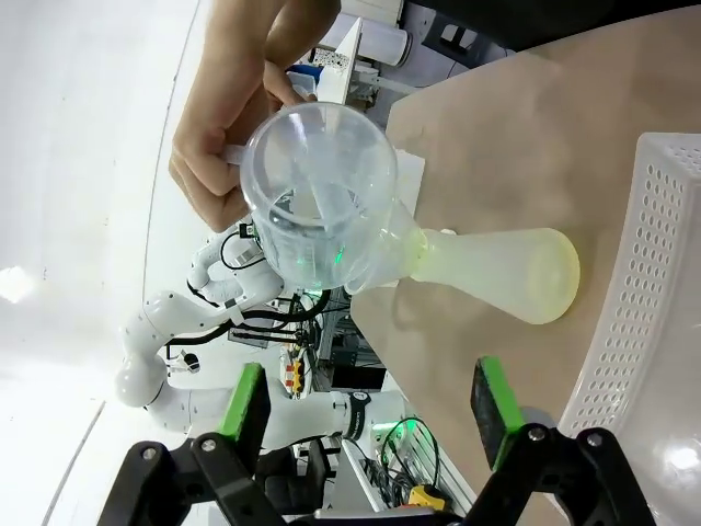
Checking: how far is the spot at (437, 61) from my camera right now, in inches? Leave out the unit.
101.0
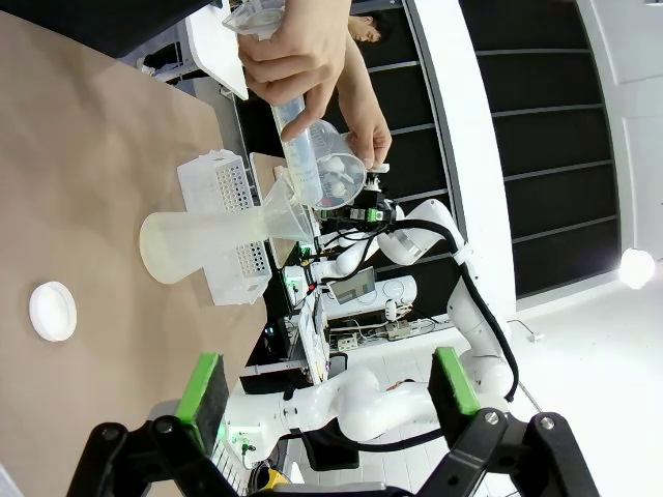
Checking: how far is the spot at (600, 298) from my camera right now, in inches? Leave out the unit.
179.4
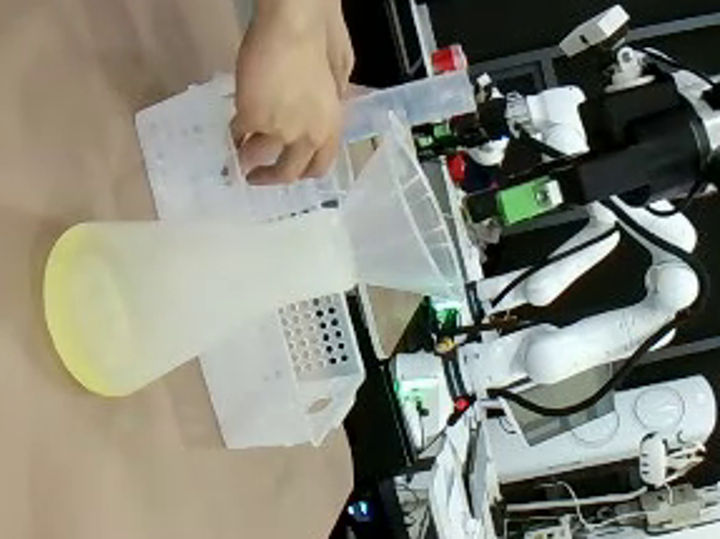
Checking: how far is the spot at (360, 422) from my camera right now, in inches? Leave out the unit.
77.9
